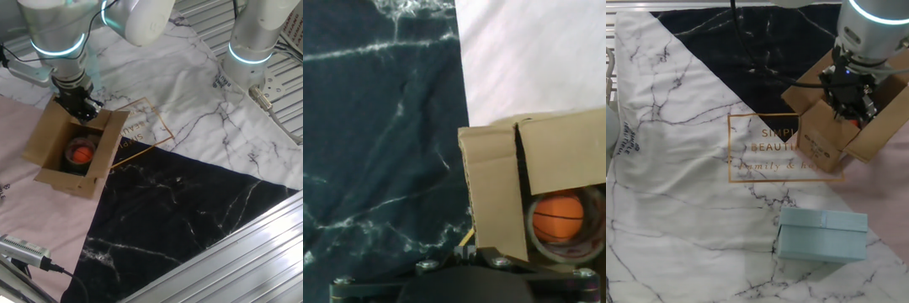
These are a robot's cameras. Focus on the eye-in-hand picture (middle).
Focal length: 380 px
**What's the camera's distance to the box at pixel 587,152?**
29.3 cm

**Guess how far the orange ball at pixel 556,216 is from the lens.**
37.6 cm

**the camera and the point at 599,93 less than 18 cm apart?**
no

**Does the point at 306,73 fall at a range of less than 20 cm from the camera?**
no

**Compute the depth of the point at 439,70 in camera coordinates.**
42.7 cm

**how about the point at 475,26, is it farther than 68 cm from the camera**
no

